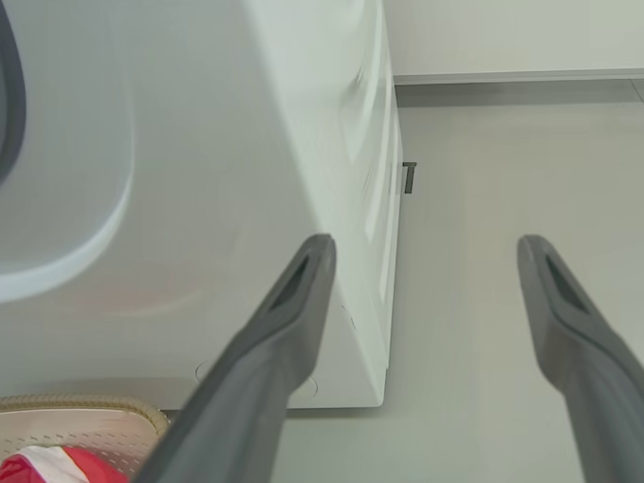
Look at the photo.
Measure how far pixel column 259, row 19 and pixel column 618, row 246 are from each other. I need it in metres. -> approx. 0.57 m
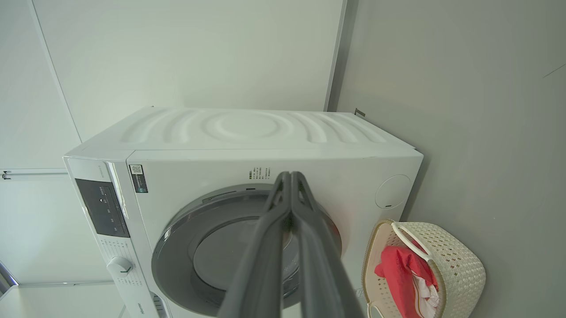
Measure how far pixel column 61, row 107 and pixel column 124, row 91 are from each other. I need it in metres. -> approx. 0.24 m
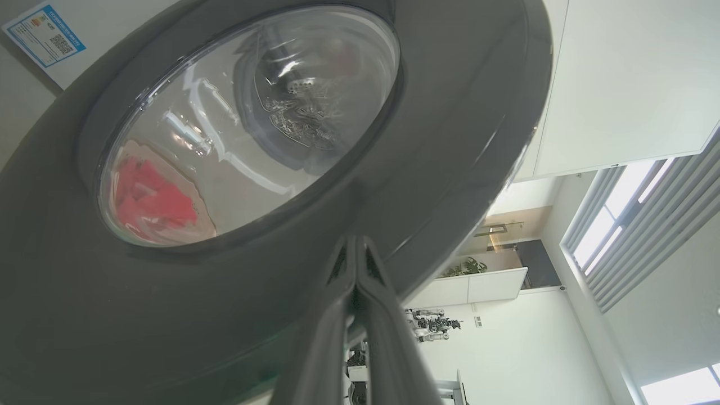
Measure how far pixel column 448, row 160 and pixel column 500, row 97 are from each other. I need it in metres. -> approx. 0.04 m
